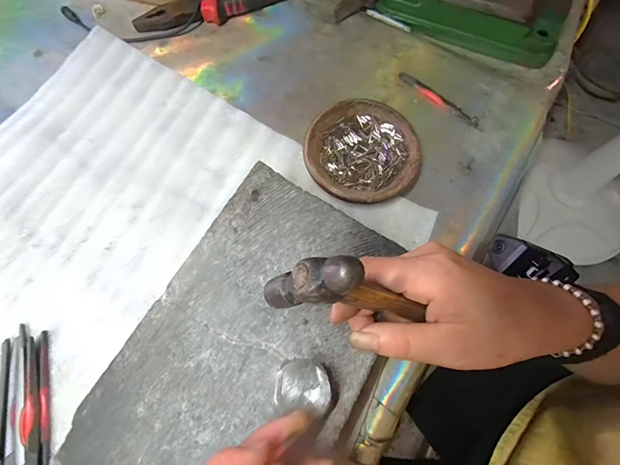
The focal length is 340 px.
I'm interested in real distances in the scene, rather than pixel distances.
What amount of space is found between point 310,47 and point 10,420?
44.9cm

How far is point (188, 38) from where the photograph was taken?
40.5cm

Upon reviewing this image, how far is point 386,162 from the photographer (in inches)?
13.27

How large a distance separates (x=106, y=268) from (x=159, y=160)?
0.379 feet

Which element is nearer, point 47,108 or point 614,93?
point 47,108

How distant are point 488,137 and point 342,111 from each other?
15.6 cm

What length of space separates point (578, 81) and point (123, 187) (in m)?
1.332

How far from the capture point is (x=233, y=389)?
0.731ft

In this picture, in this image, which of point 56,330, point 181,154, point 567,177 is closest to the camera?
point 56,330

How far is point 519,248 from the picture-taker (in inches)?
10.61

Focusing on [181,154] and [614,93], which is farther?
[614,93]

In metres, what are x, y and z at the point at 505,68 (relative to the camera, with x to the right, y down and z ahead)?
(0.229, -0.192, 0.401)

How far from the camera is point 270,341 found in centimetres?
23.4

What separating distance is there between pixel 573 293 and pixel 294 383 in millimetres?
189

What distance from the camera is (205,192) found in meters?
0.330

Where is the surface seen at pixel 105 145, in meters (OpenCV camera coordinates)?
(-0.207, -0.088, 0.347)

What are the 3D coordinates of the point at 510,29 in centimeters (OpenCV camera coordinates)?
(22.9, -23.1, 39.0)

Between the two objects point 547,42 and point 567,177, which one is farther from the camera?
point 567,177

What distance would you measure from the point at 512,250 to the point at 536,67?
27.7 centimetres

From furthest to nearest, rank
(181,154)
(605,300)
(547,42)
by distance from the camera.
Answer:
(547,42) → (181,154) → (605,300)

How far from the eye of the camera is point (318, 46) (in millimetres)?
403

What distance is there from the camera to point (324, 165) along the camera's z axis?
33.4 centimetres

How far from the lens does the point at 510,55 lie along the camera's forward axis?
40.9cm
